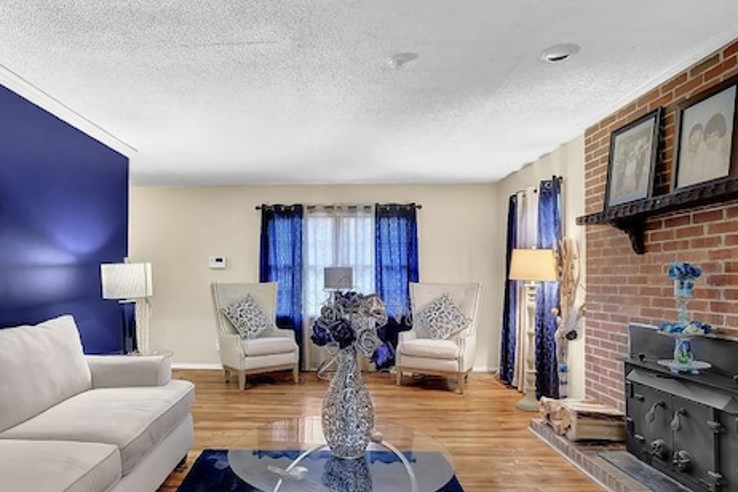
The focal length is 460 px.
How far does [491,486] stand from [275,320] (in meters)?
3.34

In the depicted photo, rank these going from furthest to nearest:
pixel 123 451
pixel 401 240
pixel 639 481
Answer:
pixel 401 240 → pixel 639 481 → pixel 123 451

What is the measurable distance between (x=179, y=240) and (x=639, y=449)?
505cm

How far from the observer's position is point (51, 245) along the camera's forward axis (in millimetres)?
2872

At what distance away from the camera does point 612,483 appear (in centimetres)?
258

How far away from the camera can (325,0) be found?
1.97m

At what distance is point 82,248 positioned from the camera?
327 cm

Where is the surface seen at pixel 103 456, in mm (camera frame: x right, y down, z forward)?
(-1077, 850, 1675)

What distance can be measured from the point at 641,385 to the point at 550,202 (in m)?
1.95

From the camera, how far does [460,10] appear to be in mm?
2121

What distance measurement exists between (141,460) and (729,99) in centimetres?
333

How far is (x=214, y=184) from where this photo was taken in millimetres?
5634

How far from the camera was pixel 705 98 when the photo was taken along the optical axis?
260 cm

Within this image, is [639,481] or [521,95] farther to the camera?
[521,95]

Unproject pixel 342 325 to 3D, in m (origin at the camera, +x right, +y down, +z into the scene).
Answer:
(-0.13, 0.36, 2.01)

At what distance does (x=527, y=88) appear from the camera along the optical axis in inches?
119

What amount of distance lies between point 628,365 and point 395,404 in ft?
6.50

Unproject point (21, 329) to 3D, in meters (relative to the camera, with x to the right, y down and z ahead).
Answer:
(-1.87, 0.45, 2.21)

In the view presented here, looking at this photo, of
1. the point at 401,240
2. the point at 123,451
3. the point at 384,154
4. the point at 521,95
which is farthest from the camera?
the point at 401,240

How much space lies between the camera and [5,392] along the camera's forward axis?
1877 mm

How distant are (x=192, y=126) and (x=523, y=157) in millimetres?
3099

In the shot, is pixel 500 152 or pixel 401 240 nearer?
pixel 500 152
